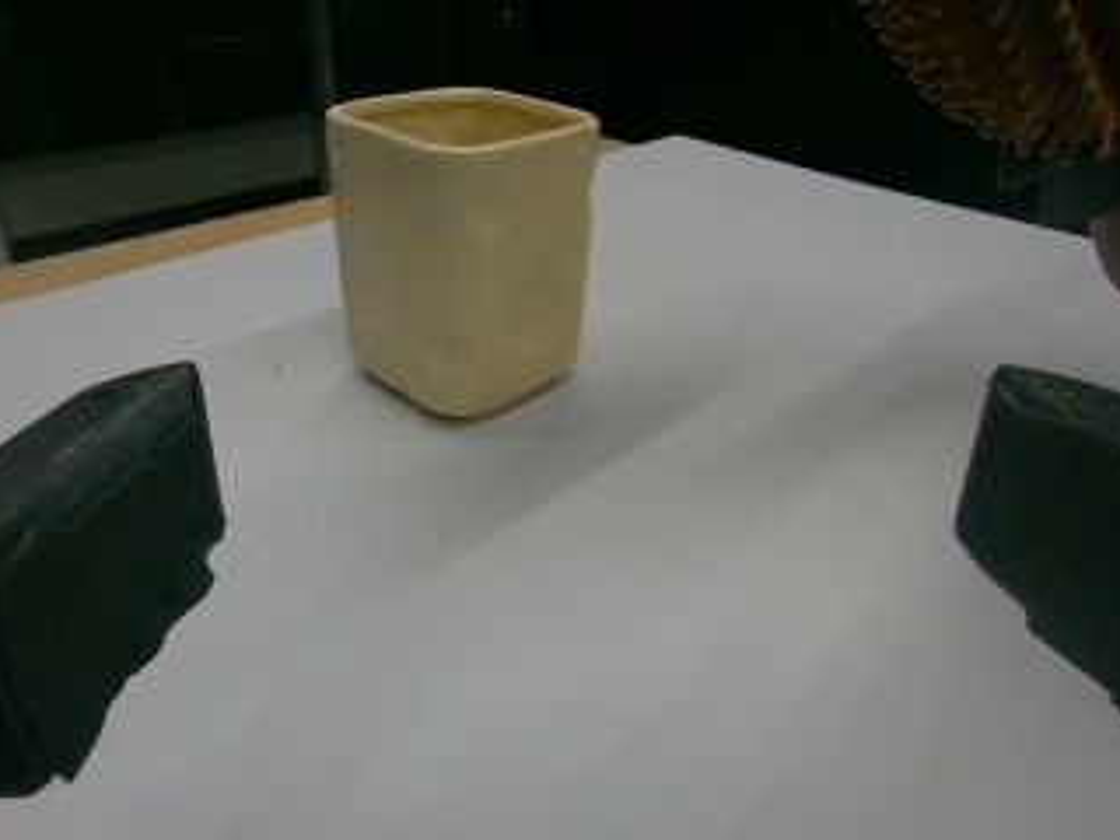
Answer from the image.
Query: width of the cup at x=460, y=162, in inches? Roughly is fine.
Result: Around 4 inches
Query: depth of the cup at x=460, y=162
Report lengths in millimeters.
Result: Around 241 millimeters
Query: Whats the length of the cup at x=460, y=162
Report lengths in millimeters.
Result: Around 137 millimeters
